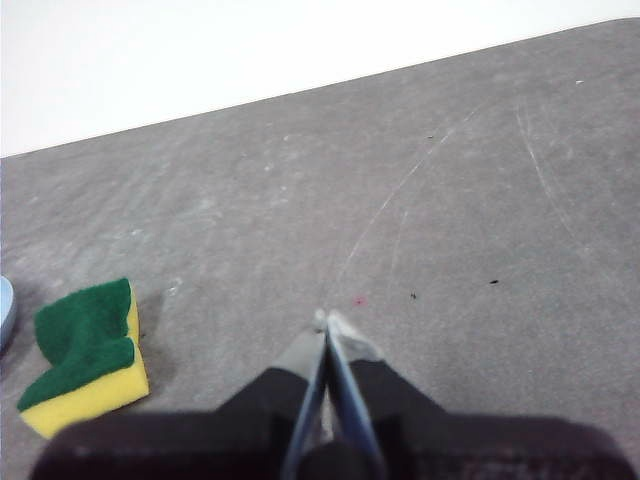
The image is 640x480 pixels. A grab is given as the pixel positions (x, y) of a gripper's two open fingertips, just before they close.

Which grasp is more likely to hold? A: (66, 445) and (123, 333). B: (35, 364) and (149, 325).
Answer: B

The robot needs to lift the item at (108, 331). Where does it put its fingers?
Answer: [[39, 372], [150, 321]]

